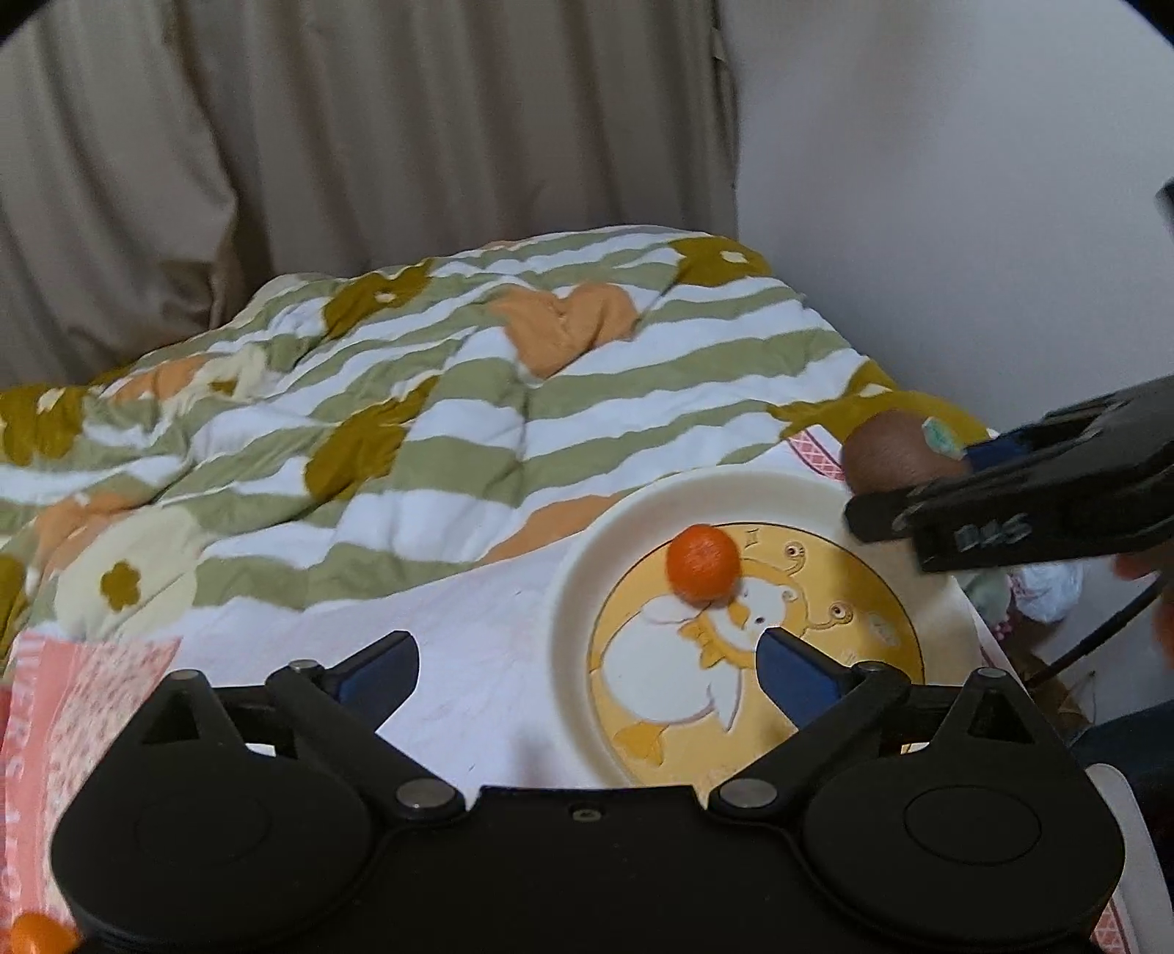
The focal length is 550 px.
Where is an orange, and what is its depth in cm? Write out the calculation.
Location: (703, 561)
Edge pixels: (702, 525), (702, 602)
Span in the image = 602 - 525 = 77 px
Real span ≈ 3.6 cm
Distance = focal length × real span / span in the image = 550 × 3.6 / 77 = 25.7 cm
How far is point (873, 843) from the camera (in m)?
0.048
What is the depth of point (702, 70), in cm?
87.8
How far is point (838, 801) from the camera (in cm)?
5.7
